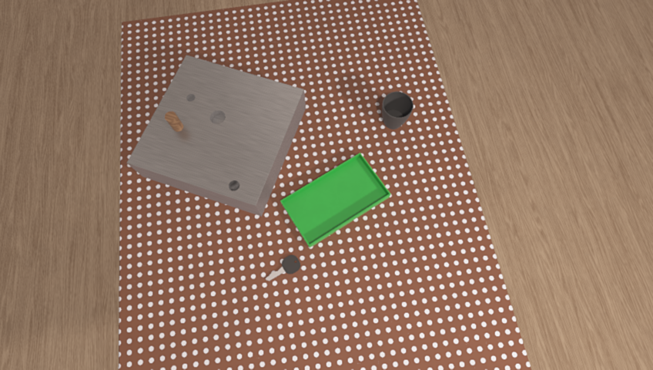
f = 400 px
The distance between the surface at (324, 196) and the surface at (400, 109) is 8 inches.
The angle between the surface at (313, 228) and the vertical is 90 degrees.
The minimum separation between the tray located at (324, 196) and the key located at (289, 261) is 1 inch.
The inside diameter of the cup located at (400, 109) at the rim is 2 inches.
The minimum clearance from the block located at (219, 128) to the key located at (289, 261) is 3 inches.
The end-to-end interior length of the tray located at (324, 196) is 6 inches.
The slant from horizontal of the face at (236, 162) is 0 degrees.
